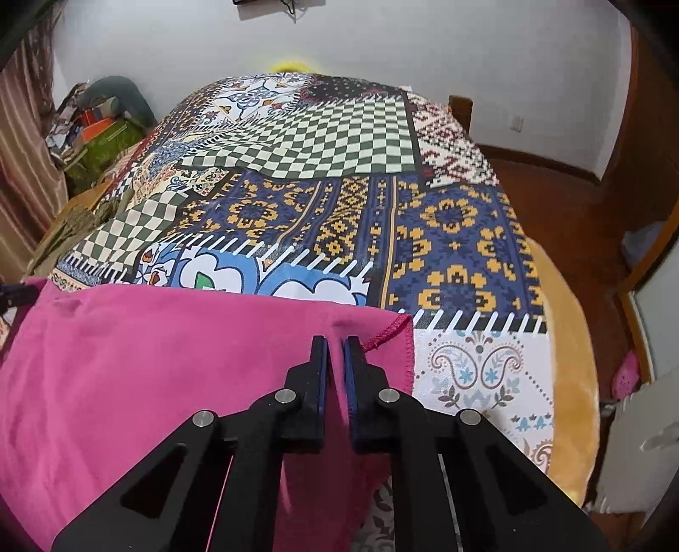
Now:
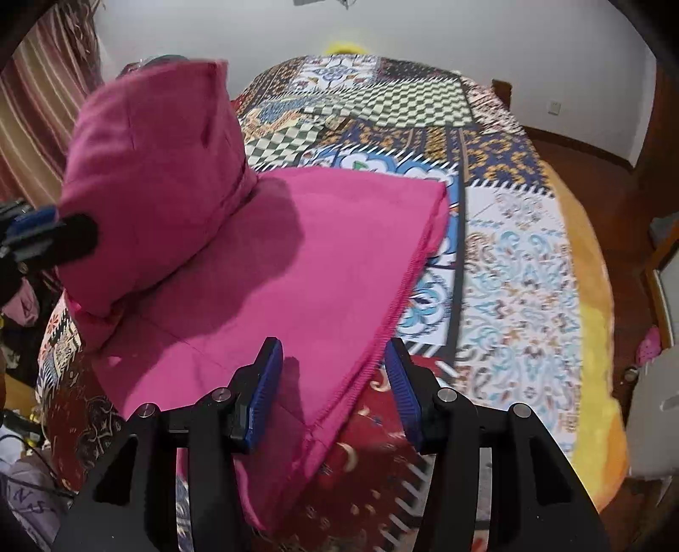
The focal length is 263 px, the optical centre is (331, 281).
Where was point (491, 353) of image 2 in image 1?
out of view
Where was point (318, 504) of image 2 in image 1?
out of view
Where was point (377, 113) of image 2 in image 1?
[279, 156]
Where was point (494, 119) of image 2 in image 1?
[450, 157]
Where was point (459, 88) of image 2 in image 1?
[403, 109]
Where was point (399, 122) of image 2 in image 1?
[306, 170]
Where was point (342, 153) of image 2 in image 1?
[186, 254]
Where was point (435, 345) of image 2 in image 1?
out of view
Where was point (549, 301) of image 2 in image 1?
out of view
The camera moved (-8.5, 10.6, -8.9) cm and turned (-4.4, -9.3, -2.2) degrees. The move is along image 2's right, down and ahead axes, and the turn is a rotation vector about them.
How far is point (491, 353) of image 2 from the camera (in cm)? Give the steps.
Match in image 1: out of view, so can't triangulate
Depth: about 13.0 cm
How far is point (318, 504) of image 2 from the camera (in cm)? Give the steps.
Match in image 1: out of view, so can't triangulate
Depth: about 9.5 cm
